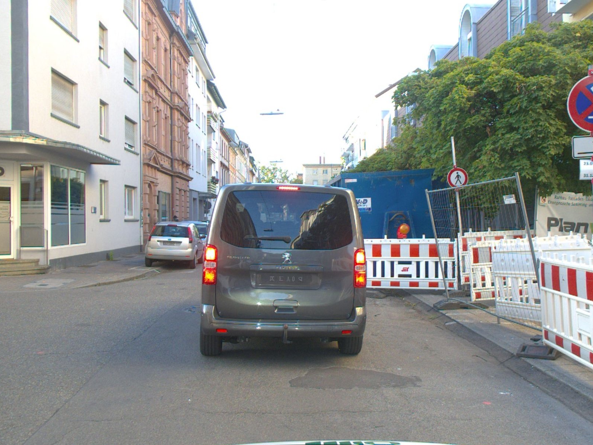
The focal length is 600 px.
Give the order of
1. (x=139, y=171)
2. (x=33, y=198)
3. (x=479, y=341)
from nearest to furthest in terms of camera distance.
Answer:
(x=479, y=341), (x=33, y=198), (x=139, y=171)

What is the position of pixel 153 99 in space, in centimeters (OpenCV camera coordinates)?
(-715, -588, 3026)

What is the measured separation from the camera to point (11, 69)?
1577cm

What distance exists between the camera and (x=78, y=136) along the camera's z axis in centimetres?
1997

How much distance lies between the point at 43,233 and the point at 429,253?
1135cm

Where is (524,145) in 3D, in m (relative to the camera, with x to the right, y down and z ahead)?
(4.22, -1.36, 10.91)

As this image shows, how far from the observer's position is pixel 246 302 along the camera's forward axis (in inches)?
250

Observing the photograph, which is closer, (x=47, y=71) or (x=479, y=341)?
(x=479, y=341)

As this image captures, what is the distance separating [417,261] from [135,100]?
17717 mm

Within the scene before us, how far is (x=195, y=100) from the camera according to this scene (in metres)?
45.2

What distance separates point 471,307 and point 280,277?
16.2 feet

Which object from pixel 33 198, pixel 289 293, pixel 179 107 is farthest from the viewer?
pixel 179 107

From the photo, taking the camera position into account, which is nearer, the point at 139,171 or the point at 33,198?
the point at 33,198

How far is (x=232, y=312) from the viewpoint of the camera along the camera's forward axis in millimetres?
6287

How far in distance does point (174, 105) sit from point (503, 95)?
1062 inches

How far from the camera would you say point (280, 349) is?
623 centimetres

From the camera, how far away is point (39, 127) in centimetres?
1673

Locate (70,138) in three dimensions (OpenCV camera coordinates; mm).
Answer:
(-7094, -2515, 19121)

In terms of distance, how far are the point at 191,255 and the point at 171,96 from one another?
18.0m

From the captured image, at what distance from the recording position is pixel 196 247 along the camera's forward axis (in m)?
19.9

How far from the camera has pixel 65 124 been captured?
61.4 ft

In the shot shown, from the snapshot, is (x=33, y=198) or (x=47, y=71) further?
(x=33, y=198)

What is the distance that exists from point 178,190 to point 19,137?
66.7ft
